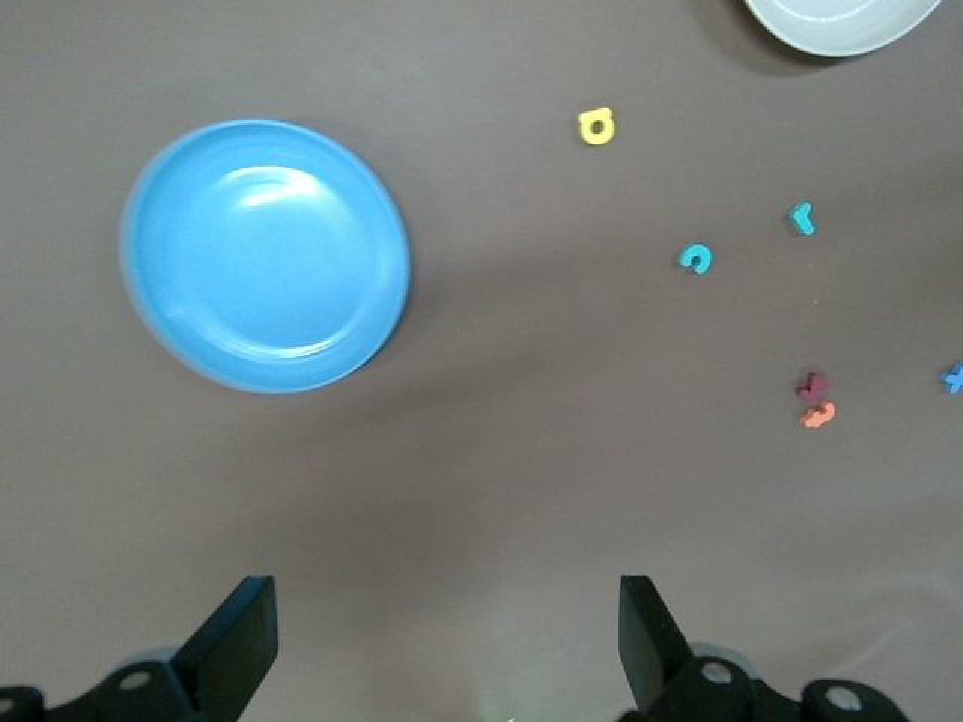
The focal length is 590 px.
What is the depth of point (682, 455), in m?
0.549
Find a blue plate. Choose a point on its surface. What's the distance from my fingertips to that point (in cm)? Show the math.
Where the fingertips would meet: at (449, 588), depth ≈ 16.4 cm
Blue plate: at (265, 263), depth ≈ 43.7 cm
Ahead = object depth − fingertip depth = 43.7 − 16.4 = 27.3 cm
Right of the fingertips ≈ -15.5 cm
Down from the fingertips ≈ -14.0 cm
Distance = √(ahead² + right² + down²) = √(27.3² + (-15.5)² + (-14.0)²) = 34.4 cm
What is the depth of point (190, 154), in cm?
39.8
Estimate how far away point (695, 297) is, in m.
0.502
